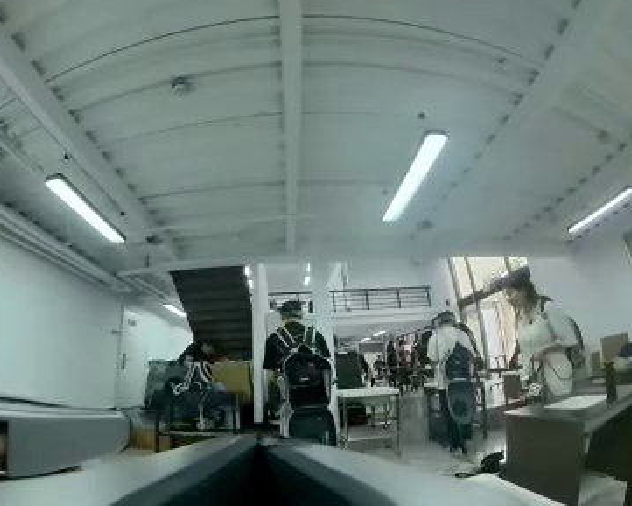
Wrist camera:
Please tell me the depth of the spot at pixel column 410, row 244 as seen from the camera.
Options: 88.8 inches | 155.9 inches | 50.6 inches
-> 155.9 inches
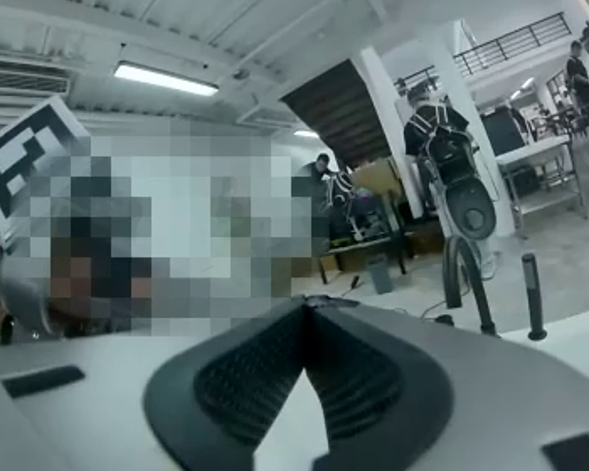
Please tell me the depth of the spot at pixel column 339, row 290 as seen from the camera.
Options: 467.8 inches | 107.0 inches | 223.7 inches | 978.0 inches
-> 107.0 inches
